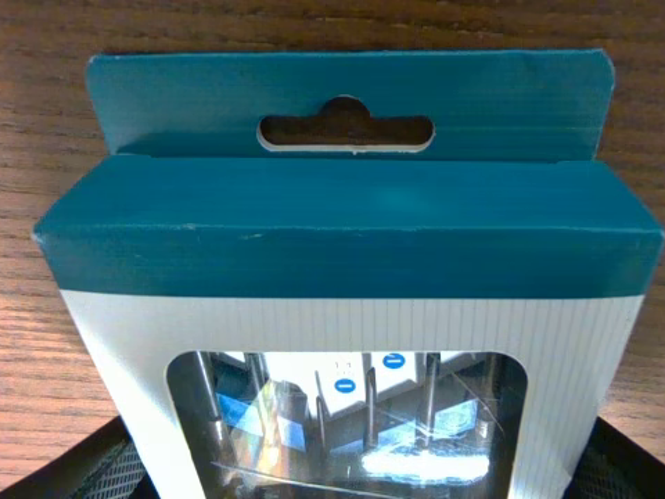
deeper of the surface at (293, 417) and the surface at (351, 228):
the surface at (293, 417)
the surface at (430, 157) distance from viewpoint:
6 centimeters
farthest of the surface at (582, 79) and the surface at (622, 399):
the surface at (622, 399)
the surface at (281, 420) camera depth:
7 centimeters
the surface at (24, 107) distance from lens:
7 centimeters
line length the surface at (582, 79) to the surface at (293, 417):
6 centimeters
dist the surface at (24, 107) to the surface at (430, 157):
6 centimeters
